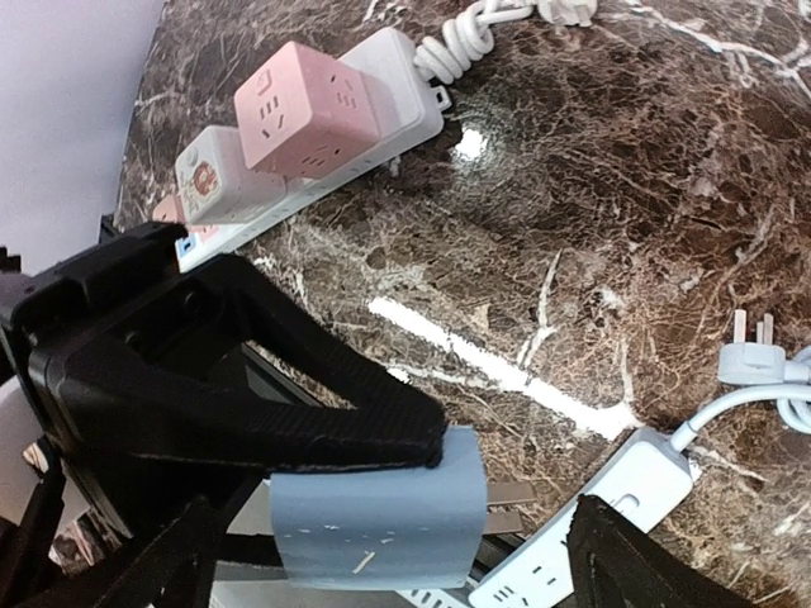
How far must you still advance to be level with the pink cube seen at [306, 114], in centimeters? 16.5 centimeters
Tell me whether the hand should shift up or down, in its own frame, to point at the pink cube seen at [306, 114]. up
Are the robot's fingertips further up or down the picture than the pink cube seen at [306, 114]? down
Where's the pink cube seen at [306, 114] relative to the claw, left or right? left
